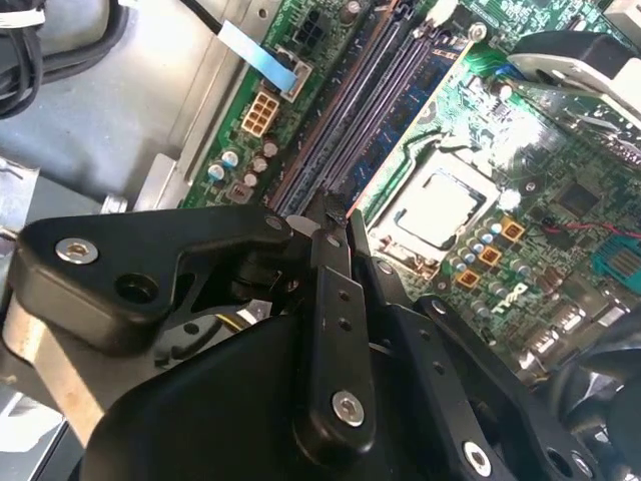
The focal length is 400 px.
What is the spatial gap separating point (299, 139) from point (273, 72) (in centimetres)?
3.3

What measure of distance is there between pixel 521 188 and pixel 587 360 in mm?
96

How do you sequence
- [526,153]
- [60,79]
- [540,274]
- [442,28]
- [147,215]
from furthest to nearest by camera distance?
[540,274], [526,153], [60,79], [442,28], [147,215]

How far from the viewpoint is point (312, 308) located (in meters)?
0.087

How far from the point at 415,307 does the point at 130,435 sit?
8.3cm

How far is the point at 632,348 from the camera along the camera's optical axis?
0.621ft

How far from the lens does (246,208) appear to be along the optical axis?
112 mm

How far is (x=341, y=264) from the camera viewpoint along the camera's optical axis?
4.46 inches

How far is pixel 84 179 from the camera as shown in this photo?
0.701ft

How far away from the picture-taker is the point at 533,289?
9.78 inches

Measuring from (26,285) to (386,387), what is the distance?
68 millimetres

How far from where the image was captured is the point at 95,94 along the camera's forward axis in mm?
195

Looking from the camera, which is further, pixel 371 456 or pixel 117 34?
pixel 117 34

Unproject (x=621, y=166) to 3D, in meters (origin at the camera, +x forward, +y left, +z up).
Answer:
(0.211, -0.163, 0.039)

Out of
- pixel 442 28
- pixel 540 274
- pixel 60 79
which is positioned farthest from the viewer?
pixel 540 274

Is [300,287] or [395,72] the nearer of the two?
[300,287]

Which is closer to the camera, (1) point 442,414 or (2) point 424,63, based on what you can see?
(1) point 442,414

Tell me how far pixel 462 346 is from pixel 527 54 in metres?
0.113

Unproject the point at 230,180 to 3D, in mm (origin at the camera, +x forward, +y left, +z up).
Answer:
(198, 44, 29)

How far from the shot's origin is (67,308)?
64mm

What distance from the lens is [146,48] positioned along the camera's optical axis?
7.34 inches

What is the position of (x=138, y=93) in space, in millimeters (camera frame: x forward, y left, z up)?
(196, 90, 73)

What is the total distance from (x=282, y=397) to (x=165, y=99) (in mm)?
177
